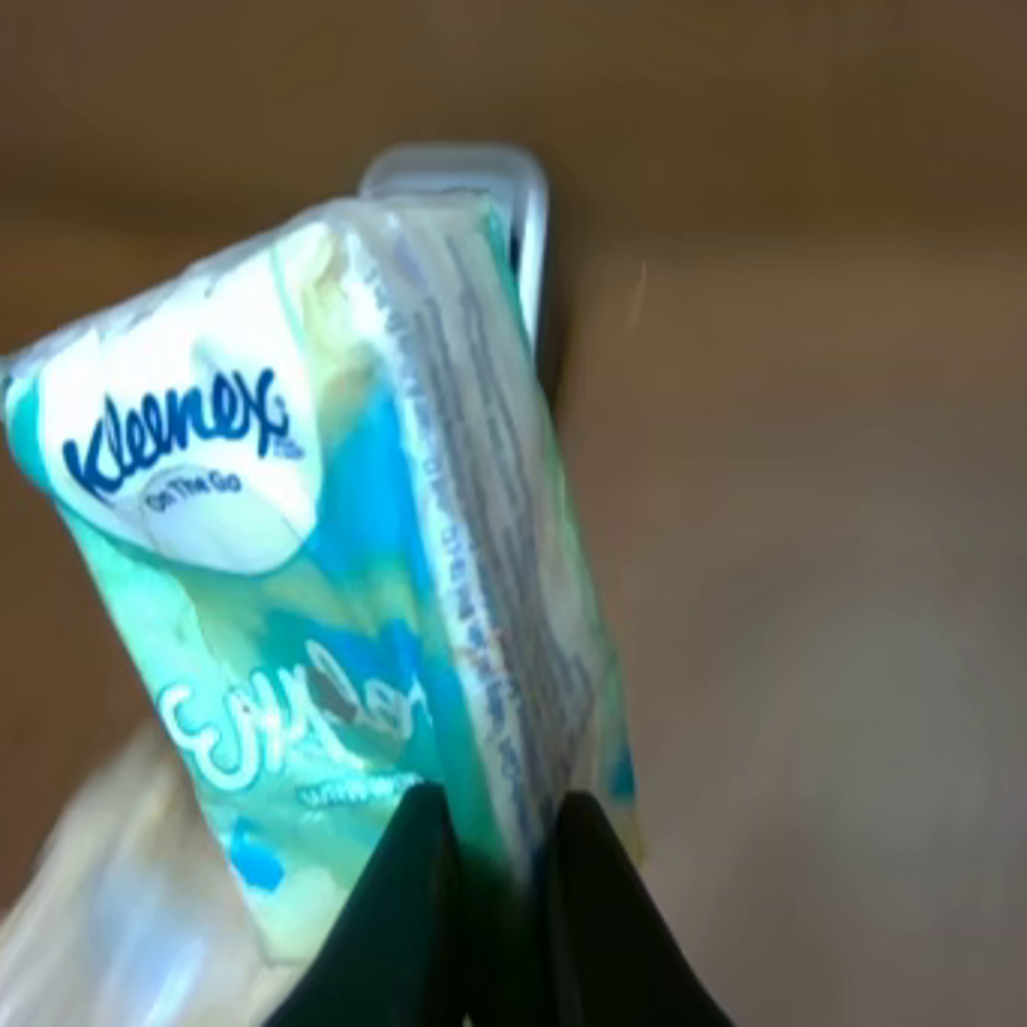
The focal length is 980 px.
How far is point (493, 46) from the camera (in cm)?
40.4
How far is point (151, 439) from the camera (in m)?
0.088
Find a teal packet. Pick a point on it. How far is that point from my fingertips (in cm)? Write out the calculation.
Where the fingertips would meet: at (527, 839), depth ≈ 9.5 cm
Teal packet: at (280, 424), depth ≈ 8.3 cm
Ahead = object depth − fingertip depth = 8.3 − 9.5 = -1.2 cm
Right of the fingertips ≈ -2.1 cm
Down from the fingertips ≈ -4.0 cm
Straight-line distance = √(ahead² + right² + down²) = √((-1.2)² + (-2.1)² + (-4.0)²) = 4.7 cm
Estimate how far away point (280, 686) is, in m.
0.094
